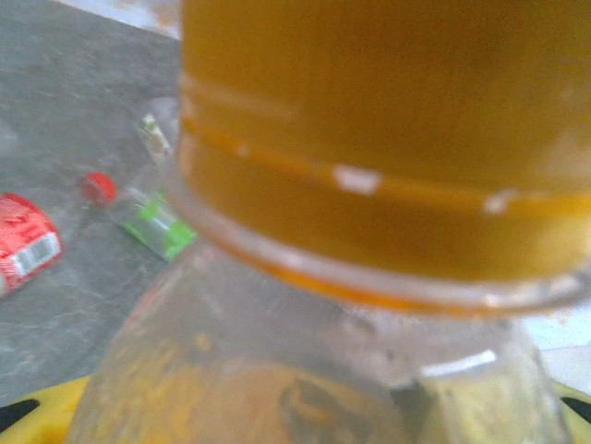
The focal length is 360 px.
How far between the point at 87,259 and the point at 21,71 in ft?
0.672

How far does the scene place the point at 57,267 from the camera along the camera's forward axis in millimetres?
312

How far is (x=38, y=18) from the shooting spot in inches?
15.88

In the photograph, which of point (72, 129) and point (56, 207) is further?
point (72, 129)

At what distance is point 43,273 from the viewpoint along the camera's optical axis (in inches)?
11.89

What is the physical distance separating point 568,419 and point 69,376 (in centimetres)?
33.0

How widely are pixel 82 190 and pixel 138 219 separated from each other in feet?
0.179

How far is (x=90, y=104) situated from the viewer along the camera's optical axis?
1.341 ft

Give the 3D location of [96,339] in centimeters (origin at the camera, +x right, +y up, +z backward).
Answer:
(-16.8, -10.0, -31.1)

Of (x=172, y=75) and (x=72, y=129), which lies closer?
(x=72, y=129)

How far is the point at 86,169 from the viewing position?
1.217ft

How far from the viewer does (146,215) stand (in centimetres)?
34.3

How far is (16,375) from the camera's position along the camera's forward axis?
0.858 feet

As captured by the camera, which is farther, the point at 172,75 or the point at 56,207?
the point at 172,75

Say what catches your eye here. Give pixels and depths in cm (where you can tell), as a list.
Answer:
- green-labelled bottle (152, 217): 34.6 cm
- orange cap (388, 111)
- red-labelled bottle (27, 252): 24.8 cm

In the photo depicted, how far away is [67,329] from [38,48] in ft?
0.992

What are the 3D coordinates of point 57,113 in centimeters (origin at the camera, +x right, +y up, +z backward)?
(-24.2, 11.3, -37.3)

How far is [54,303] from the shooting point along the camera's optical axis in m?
0.298
